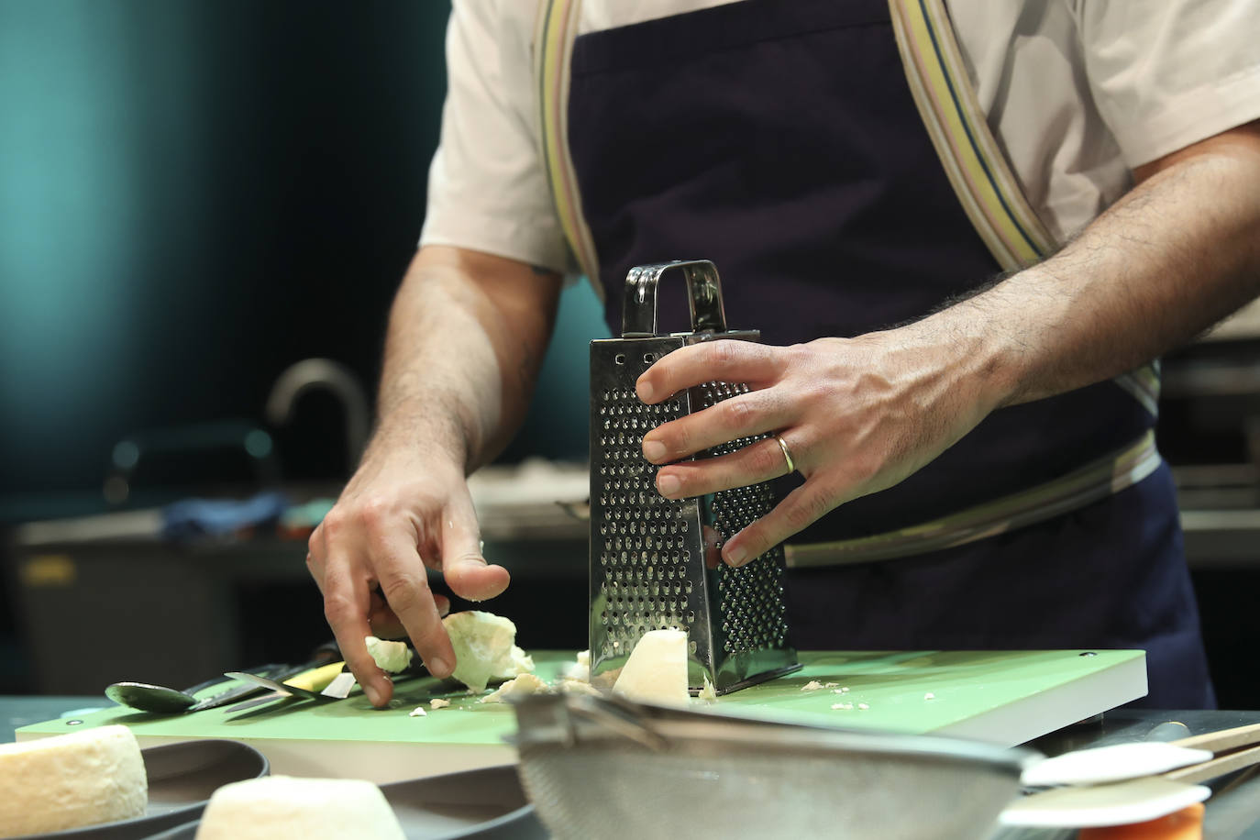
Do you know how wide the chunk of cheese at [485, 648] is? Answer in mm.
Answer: 49 millimeters.
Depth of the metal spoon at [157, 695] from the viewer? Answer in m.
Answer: 1.084 meters.
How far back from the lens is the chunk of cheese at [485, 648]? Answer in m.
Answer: 1.096 meters.
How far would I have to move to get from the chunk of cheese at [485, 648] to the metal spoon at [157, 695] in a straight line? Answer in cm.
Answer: 17.4 centimeters.
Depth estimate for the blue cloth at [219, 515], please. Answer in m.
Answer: 2.547 meters.
